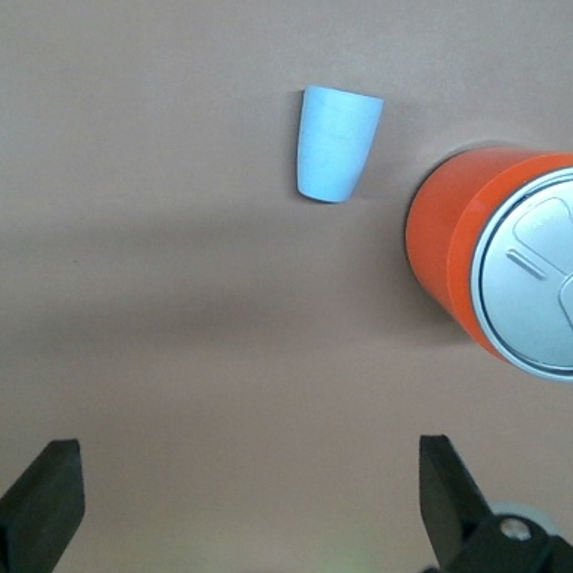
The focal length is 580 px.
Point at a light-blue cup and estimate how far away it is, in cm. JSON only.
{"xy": [339, 119], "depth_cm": 54.5}
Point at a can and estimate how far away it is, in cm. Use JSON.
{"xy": [557, 255], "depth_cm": 42.1}
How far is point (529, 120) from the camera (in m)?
0.596
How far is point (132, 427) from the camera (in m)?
0.659
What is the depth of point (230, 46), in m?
0.584
